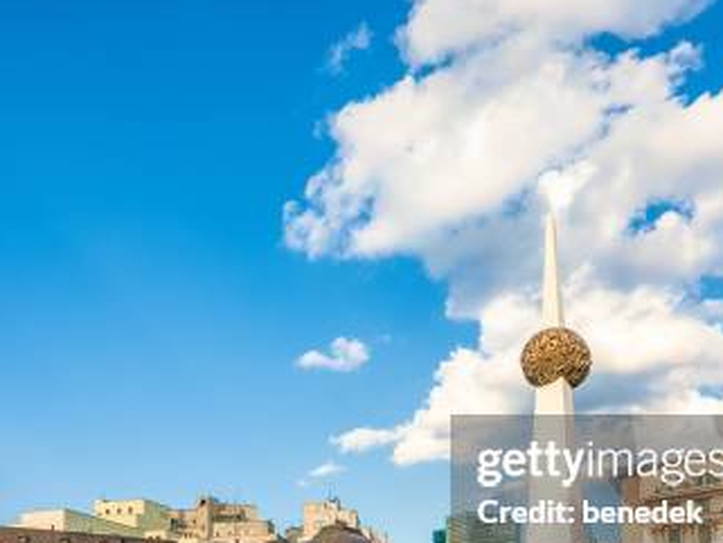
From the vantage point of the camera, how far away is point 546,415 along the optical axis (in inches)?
2193

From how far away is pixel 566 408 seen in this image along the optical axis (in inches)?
2181

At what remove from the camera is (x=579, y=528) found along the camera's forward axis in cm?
5486

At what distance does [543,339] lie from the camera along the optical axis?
56206mm
